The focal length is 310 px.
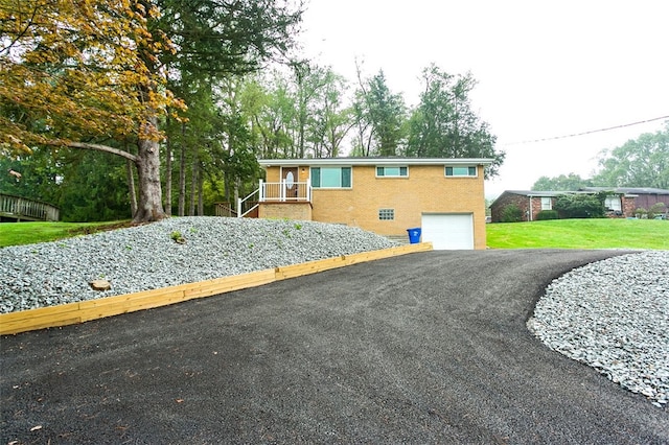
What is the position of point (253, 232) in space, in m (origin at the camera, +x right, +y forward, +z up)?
(-2.27, 8.70, -0.28)

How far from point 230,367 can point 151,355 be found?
87cm

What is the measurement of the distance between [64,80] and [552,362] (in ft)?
25.1

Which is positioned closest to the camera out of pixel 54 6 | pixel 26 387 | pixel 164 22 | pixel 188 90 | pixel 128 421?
pixel 128 421

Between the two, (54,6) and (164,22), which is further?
(164,22)

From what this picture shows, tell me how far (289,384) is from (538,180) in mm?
74306

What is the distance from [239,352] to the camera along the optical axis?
3080mm

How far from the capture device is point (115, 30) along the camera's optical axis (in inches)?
190

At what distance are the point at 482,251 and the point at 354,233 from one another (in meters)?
4.40

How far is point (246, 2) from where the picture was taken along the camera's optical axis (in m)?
8.20

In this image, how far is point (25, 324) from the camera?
3621mm

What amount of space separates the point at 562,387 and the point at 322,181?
13.3 metres

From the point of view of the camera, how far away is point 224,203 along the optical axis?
19938 millimetres

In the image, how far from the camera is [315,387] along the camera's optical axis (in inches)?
97.3

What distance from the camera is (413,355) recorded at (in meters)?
3.05

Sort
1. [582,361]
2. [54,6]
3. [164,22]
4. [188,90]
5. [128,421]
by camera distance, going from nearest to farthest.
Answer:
1. [128,421]
2. [582,361]
3. [54,6]
4. [164,22]
5. [188,90]

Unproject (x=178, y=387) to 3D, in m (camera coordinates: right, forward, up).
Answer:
(-1.23, 2.45, -1.30)

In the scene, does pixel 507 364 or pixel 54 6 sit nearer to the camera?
pixel 507 364

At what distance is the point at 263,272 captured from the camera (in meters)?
6.16

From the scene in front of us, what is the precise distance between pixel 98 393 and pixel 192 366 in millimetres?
677

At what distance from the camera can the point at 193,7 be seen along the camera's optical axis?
8.03 metres

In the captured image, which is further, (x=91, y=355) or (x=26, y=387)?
(x=91, y=355)

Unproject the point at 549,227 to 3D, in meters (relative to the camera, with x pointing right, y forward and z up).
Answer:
(13.16, 19.05, -0.29)
